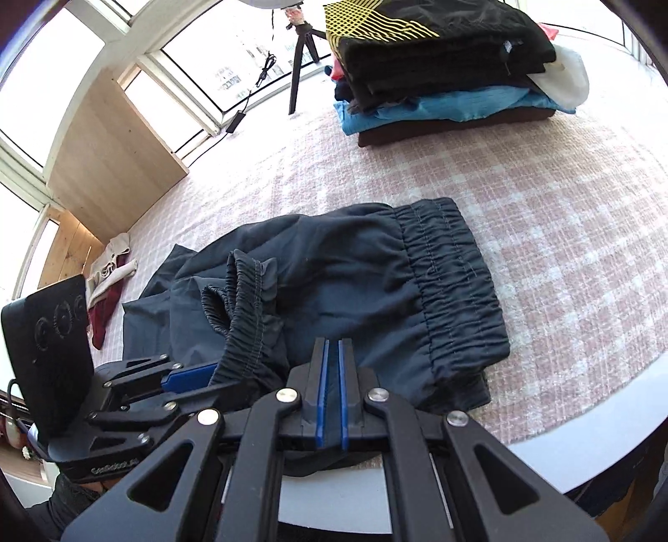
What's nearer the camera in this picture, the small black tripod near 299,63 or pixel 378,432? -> pixel 378,432
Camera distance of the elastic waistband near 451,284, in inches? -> 6 in
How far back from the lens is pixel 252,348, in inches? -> 6 in
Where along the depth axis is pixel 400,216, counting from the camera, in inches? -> 7 in
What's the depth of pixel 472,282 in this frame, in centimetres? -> 14 cm
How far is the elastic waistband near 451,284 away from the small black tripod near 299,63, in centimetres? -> 44 cm
